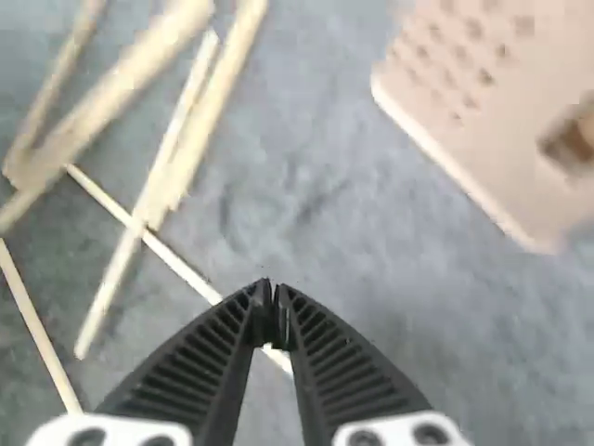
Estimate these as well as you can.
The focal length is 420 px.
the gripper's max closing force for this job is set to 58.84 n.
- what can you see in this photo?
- several wooden sticks, a pinkish block with holes, a gray surface and a gripper
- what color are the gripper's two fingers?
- black
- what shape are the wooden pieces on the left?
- they're long, thin and straight, like sticks.
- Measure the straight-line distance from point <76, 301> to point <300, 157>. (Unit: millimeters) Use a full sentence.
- The direct distance between point <76, 301> and point <300, 157> works out to 138 mm.
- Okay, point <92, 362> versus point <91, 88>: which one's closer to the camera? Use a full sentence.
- Comparing point <92, 362> and point <91, 88>, the smaller distance from the camera belongs to point <92, 362>.
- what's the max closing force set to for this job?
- the max closing force is set to 58.84 n.
